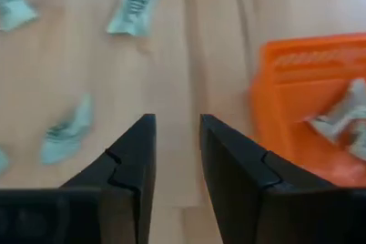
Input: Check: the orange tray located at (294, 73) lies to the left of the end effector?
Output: No
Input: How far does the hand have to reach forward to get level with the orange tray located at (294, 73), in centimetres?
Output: 9.0
